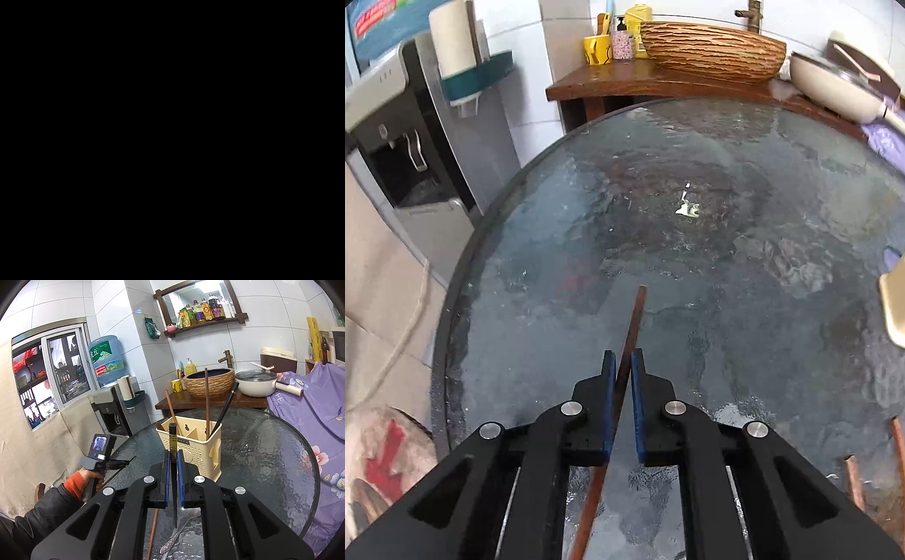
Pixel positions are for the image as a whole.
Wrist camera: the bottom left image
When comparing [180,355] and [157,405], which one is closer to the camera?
[157,405]

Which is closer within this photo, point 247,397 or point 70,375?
point 247,397

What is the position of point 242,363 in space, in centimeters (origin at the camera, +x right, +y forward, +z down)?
(59.3, 94.7, -47.3)

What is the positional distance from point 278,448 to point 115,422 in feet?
3.772

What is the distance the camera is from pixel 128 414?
998mm

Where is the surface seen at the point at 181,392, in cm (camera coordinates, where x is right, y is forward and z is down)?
(7.8, 114.9, -23.1)

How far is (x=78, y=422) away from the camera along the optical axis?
3.019 ft

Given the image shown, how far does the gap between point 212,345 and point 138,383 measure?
28.50 inches

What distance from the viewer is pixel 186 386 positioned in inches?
35.37

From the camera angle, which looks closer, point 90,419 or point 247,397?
point 247,397

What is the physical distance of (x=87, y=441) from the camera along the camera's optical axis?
0.990 metres

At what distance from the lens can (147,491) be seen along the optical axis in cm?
7.0

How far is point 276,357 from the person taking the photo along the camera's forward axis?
594mm

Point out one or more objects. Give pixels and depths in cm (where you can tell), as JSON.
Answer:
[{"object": "metal spoon", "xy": [169, 545]}, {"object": "round textured glass table", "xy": [269, 452]}, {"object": "brown wooden chopstick", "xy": [153, 528], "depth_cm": 22.3}, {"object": "woven-pattern basin", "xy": [211, 381], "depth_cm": 75.7}, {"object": "perforated cream plastic utensil holder", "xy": [195, 446], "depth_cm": 24.6}, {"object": "black chopstick", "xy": [173, 437], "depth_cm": 11.3}]

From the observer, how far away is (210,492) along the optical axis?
0.065m

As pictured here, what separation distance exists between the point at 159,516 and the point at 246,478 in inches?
9.33

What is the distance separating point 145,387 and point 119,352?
0.369 meters

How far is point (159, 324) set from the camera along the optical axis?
1.027 m
